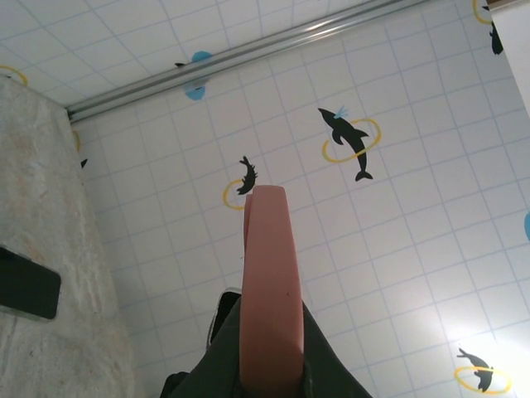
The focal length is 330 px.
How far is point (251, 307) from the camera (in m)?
0.07
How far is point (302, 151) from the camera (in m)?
0.71
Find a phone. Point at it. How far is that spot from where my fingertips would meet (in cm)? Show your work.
Where the fingertips would meet: pixel (268, 312), depth ≈ 9.6 cm
Phone: pixel (30, 286), depth ≈ 42.9 cm
Forward = object depth - fingertip depth = 42.9 - 9.6 = 33.3 cm
Right of the fingertips ≈ -31.4 cm
Down from the fingertips ≈ 8.2 cm
Straight-line distance = √(forward² + right² + down²) = √(33.3² + (-31.4)² + 8.2²) = 46.5 cm
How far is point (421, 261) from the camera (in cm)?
69.0
